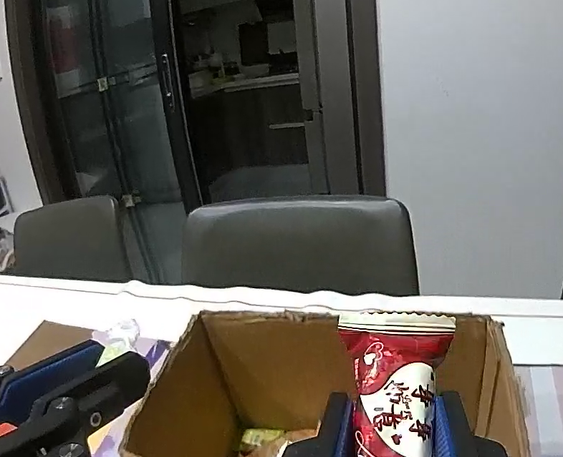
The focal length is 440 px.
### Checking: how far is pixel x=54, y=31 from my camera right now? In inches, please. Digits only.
65

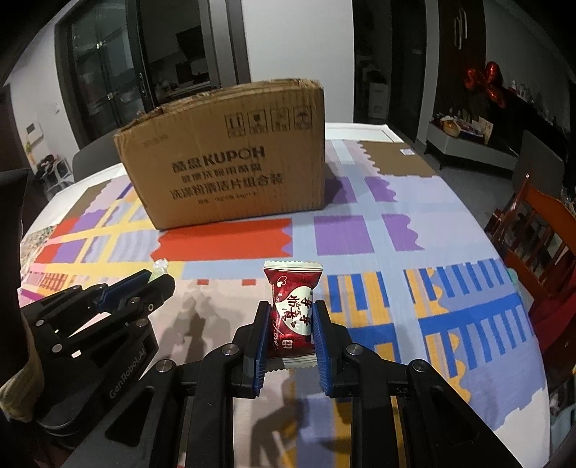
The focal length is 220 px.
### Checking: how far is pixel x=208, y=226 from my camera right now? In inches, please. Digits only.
11

